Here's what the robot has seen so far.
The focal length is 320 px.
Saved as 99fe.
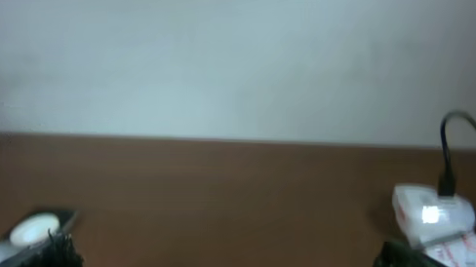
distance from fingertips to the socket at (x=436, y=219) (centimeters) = 32.2
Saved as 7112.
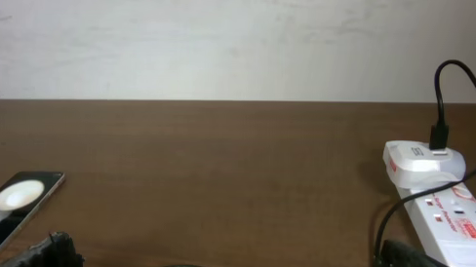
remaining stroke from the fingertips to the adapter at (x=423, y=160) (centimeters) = 21.8
